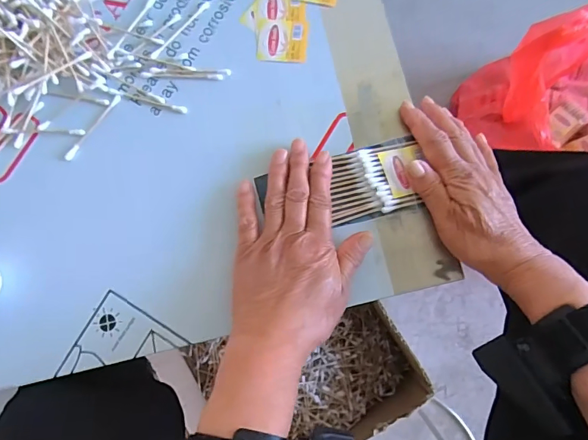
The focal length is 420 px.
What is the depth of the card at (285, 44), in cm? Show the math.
Edge pixels: (256, 41), (307, 41)
Real size ≈ 4.5 cm
Size in the image = 307 − 256 = 51 px
Depth = focal length × real size ÷ size in the image = 420 × 4.5 ÷ 51 = 37.1 cm
